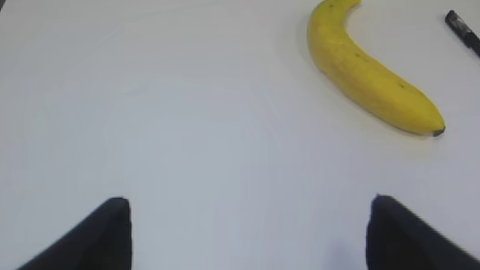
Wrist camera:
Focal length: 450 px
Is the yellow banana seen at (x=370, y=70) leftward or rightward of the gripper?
right
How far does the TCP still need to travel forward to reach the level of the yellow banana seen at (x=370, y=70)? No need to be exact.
approx. 30 centimeters
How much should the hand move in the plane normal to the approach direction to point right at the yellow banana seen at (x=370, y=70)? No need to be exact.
right 11 centimeters, down 4 centimeters
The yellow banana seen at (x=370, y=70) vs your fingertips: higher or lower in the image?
higher
